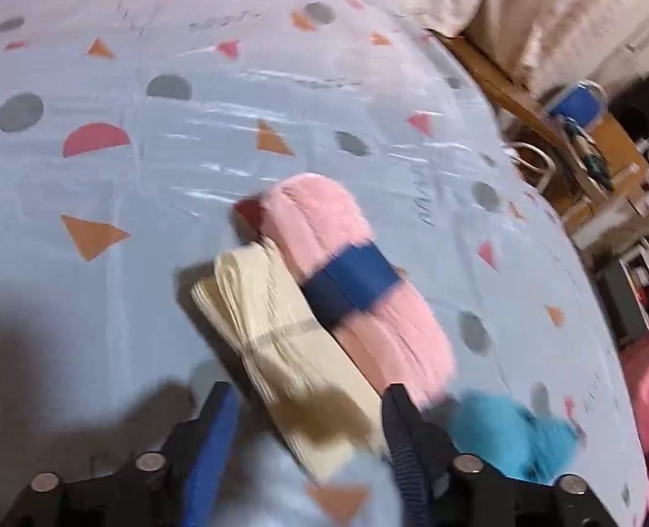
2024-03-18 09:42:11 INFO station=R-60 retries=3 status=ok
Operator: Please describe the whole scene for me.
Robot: A robot gripper with two dark fingers is held over a light blue surface printed with orange, pink and grey shapes. A folded cream cloth and a pink bundle with a dark blue band lie side by side, with a fluffy bright blue item nearby. Wooden furniture and assorted items are in the background at the upper right.
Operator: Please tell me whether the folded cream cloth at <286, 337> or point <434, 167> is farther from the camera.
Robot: point <434, 167>
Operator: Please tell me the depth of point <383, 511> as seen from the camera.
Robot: 0.145 m
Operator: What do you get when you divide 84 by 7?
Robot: Dividing 84 by 7 gives 12.
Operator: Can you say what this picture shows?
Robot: It shows a gripper above a patterned light blue surface holding a cream cloth, a pink bundle and a fluffy blue item.
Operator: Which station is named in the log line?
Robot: R-60
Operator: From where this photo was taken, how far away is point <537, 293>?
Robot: 0.317 m
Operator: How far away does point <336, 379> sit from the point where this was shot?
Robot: 0.139 m
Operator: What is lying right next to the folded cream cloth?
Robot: A pink bundle with a blue band
